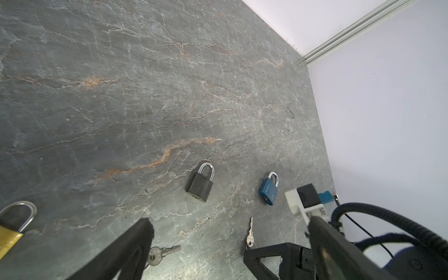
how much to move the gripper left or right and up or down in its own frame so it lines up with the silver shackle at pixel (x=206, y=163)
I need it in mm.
Aligning the claw with the silver shackle at pixel (x=206, y=163) in the tool frame takes 29 mm left and 53 mm down.
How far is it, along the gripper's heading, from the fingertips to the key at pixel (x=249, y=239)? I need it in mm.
Close to 104 mm.
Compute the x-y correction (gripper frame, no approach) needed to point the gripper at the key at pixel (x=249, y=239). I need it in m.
Aligning the claw with the key at pixel (x=249, y=239) in the gripper's own frame takes 0.041 m right and 0.176 m down.
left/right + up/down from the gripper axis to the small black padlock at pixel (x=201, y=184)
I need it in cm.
The gripper should go 3.3 cm left and 6.5 cm down.
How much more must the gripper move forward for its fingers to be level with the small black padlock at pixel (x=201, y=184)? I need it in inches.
Around 4.3 in to go.
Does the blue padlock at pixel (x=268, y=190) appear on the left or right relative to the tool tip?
Right for the blue padlock at pixel (x=268, y=190).
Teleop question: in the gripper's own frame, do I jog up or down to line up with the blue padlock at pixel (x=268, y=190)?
In gripper coordinates, the vertical direction toward the blue padlock at pixel (x=268, y=190) is down.
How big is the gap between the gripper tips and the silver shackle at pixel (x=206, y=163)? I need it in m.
Distance is 0.150 m.
